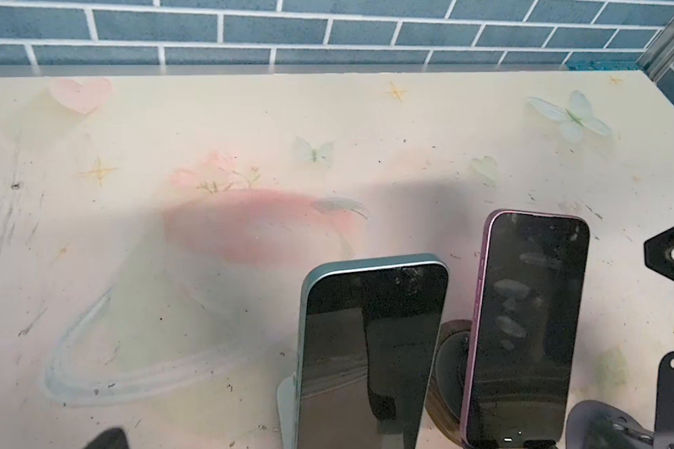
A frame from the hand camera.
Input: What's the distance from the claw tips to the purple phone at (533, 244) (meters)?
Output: approx 0.219 m
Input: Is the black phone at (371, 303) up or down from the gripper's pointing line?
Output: It's down in the gripper's frame.
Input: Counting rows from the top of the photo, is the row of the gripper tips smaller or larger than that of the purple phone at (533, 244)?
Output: The row number is larger for the gripper tips.
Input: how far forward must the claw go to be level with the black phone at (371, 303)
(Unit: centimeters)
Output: Roughly 9.5 cm ahead of the tips.
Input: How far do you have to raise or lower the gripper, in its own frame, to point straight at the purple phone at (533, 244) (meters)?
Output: You'd move 0.077 m down.
